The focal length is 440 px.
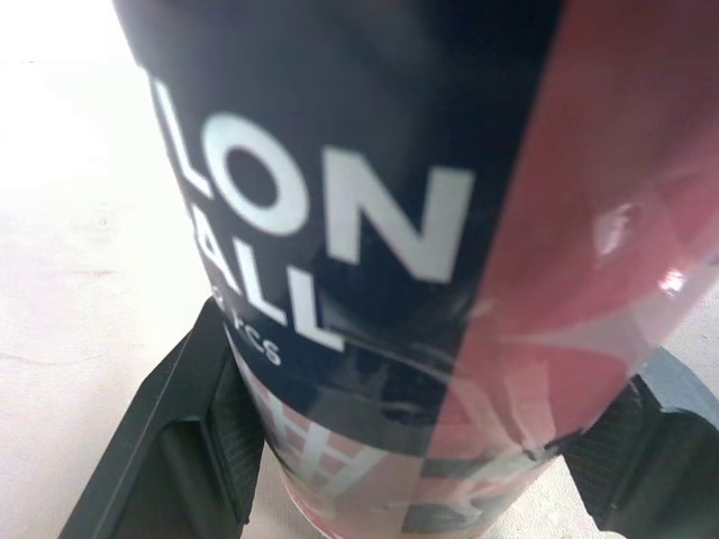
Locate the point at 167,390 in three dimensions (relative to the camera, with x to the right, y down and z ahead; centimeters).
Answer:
(-2.7, 1.7, 6.1)

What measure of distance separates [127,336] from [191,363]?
0.070m

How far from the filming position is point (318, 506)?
7.1 cm

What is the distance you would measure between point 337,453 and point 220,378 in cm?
1.9

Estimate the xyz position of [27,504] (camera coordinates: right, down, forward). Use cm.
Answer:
(-7.0, 4.9, 9.1)

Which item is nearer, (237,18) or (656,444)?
(237,18)

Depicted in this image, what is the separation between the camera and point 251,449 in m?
0.070

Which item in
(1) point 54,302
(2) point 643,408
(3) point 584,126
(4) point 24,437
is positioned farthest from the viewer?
(1) point 54,302

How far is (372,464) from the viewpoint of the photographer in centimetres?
5.9

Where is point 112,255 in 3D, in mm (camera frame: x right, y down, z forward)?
(-81, -5, 143)

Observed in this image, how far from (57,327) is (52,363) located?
0.041 ft

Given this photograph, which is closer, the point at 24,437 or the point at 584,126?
the point at 584,126

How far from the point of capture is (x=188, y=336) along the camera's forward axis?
7.1 centimetres

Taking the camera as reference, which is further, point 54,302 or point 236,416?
point 54,302

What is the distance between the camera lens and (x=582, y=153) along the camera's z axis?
37mm

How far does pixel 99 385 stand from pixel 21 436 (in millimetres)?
18

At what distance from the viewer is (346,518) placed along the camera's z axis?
69 mm

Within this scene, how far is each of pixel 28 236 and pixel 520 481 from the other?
0.166 metres

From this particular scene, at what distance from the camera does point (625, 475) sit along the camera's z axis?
2.51 inches

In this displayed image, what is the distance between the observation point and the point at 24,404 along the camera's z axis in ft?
0.347

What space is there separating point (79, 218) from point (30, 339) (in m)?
0.054

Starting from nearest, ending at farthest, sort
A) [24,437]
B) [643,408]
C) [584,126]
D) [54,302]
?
[584,126] < [643,408] < [24,437] < [54,302]

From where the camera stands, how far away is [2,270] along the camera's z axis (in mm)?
138
